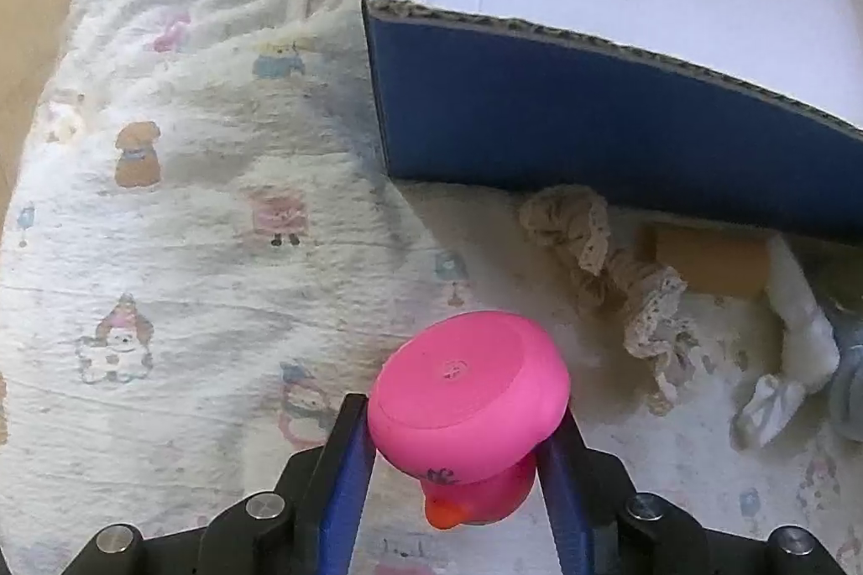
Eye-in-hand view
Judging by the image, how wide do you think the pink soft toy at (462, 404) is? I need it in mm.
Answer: My estimate is 41 mm.
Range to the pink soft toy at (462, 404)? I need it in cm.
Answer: I'd estimate 9.9 cm.
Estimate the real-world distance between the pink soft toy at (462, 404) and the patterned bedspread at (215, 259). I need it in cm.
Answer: approx 10.9 cm
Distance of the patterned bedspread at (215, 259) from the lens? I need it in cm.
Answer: Its depth is about 16.3 cm.
